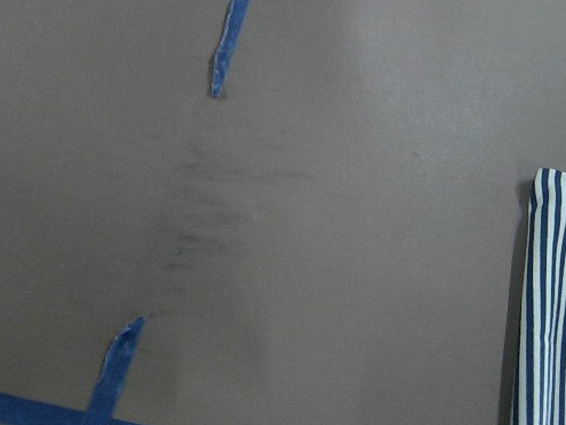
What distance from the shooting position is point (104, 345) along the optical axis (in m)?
0.206

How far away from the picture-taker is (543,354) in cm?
24.7

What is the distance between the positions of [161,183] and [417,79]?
145 mm

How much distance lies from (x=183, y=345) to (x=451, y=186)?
0.149 metres

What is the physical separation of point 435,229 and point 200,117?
12.3 centimetres

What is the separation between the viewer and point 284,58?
0.262 m

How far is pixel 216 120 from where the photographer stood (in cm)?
24.4

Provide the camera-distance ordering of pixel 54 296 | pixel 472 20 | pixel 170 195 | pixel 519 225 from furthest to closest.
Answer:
pixel 472 20 → pixel 519 225 → pixel 170 195 → pixel 54 296

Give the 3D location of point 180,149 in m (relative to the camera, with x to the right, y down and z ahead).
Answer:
(-0.045, -0.028, 0.235)

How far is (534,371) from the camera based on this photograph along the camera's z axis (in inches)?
9.57

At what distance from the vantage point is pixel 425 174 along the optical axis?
0.263m

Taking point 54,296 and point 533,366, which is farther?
point 533,366

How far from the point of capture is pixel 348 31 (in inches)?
10.87

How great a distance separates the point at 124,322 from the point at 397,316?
117 mm

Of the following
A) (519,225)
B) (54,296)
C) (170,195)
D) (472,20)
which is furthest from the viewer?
(472,20)

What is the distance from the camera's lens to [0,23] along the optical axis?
23.1 cm

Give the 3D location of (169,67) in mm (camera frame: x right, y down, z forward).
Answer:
(-52, -67, 245)

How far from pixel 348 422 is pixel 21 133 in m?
0.179

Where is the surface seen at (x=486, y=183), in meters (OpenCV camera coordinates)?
(0.105, -0.015, 0.270)

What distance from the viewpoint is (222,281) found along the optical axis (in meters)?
0.224

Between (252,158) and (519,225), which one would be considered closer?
(252,158)

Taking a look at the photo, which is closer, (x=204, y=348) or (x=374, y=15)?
(x=204, y=348)

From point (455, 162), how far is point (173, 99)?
143mm
